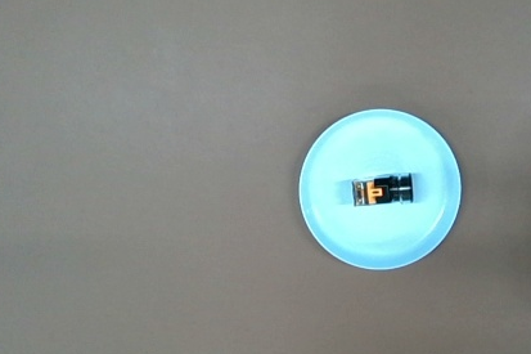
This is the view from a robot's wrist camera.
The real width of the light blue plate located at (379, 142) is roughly 7.3 inches.
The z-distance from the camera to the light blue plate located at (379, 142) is 22.9 inches.
